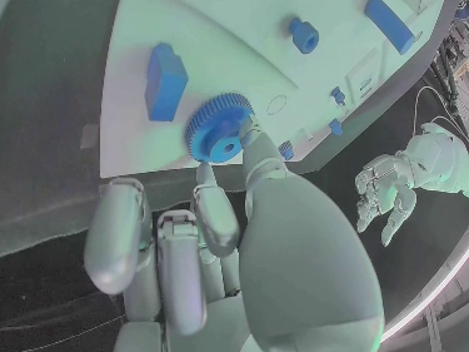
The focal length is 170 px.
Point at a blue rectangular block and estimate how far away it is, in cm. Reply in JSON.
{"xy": [165, 73], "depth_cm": 5.5}
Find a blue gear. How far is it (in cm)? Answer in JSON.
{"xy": [211, 135], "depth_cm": 12.1}
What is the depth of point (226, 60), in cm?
9.3
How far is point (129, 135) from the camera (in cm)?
9.4
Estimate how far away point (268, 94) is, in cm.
14.2
